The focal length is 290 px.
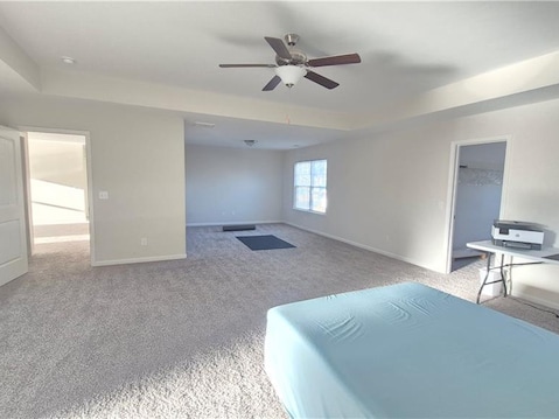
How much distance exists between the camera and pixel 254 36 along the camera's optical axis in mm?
2591

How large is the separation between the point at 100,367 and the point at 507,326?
264 centimetres

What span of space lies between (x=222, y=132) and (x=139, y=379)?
4857 millimetres

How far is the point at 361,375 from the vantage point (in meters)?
1.23

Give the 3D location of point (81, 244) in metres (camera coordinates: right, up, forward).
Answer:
(-3.90, -0.69, 5.93)

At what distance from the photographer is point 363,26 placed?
7.75 feet

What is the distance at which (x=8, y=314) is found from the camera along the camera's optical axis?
9.53 ft

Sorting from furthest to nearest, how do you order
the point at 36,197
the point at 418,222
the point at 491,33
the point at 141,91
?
the point at 36,197, the point at 418,222, the point at 141,91, the point at 491,33

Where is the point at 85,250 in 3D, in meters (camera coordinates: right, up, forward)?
(-3.52, -0.75, 5.49)

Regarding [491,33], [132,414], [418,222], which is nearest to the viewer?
[132,414]

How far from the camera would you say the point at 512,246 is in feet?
10.3

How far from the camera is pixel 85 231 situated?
728 centimetres

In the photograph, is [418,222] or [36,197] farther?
[36,197]

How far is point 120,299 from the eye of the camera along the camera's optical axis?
130 inches

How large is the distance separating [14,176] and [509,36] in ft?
18.8

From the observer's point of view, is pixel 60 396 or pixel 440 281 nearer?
pixel 60 396

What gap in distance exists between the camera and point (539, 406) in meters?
1.08

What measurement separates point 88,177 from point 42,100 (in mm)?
1094

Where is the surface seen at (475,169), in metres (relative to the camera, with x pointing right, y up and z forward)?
(3.73, 0.75, 5.43)

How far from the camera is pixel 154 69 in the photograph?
347 cm

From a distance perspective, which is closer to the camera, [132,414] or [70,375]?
[132,414]

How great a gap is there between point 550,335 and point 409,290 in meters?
0.81

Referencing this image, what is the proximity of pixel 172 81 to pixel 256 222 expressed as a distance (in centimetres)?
579
